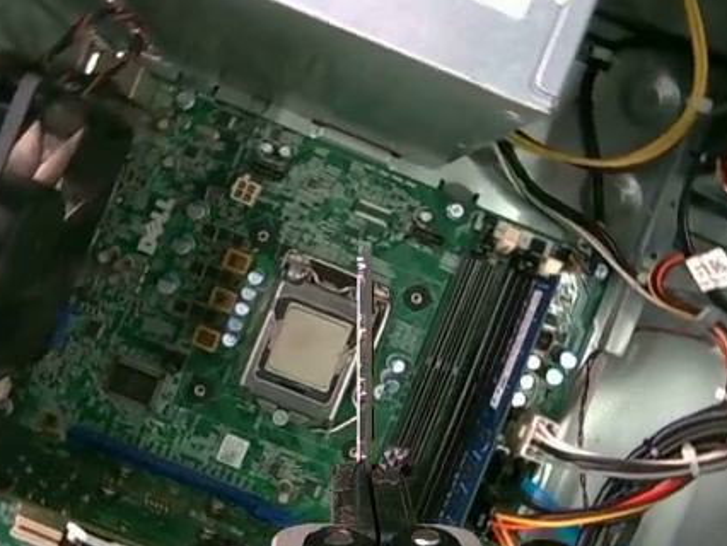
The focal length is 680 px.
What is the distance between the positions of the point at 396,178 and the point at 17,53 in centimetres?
16.4

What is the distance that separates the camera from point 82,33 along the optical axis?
0.741 feet

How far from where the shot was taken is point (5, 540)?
0.984 feet

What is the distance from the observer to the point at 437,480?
12.21 inches

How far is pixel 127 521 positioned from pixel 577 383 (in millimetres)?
208

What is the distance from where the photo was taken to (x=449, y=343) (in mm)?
307

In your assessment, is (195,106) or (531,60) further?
(195,106)

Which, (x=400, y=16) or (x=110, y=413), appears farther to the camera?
(x=110, y=413)

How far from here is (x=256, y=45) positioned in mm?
211

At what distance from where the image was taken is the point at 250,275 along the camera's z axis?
0.296 metres

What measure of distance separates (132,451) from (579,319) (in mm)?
210

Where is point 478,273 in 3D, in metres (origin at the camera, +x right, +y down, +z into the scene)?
(0.051, 0.000, 0.307)

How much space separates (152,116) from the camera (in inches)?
11.56

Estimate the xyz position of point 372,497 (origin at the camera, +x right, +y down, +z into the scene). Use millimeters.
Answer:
(2, 46, 141)

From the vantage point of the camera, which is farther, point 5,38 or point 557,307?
point 557,307

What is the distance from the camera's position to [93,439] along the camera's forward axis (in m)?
0.295

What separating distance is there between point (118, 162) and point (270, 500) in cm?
16.4
